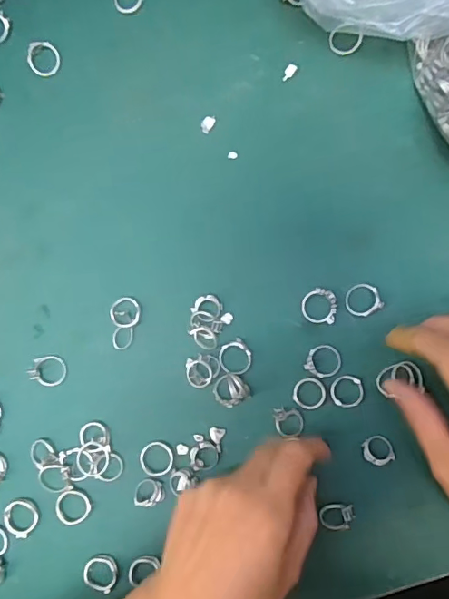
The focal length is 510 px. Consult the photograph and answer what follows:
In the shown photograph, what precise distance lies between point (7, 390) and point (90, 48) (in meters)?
0.243

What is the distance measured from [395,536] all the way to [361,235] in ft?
0.621

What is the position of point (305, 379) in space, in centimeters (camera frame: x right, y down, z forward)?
(5.1, 5.1, 32.0)

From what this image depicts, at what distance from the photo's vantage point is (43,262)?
35.4cm

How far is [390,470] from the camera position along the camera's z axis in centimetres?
30.7

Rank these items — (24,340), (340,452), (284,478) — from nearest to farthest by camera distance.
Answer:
(284,478) < (340,452) < (24,340)

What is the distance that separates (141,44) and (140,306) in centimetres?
18.1

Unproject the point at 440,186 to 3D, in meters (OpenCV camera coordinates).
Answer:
(0.137, -0.071, 0.330)

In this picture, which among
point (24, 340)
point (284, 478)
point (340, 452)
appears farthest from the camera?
point (24, 340)

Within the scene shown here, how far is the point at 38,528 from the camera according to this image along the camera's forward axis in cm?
32.7

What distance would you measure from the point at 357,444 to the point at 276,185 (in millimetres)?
175

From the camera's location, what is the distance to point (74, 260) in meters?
0.351

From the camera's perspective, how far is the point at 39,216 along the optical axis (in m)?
0.355

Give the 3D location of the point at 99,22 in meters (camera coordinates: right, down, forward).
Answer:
(-0.087, -0.191, 0.371)

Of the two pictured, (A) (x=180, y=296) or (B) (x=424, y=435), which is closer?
(B) (x=424, y=435)

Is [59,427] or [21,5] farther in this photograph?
[21,5]

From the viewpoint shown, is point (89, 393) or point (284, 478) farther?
point (89, 393)

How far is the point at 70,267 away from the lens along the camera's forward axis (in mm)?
351

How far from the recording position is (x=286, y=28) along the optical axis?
1.166 ft

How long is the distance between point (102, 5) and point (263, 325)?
0.250m

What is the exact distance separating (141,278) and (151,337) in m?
0.041

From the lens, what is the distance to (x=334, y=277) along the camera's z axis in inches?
12.95

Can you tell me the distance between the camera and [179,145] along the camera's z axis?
35.3 cm
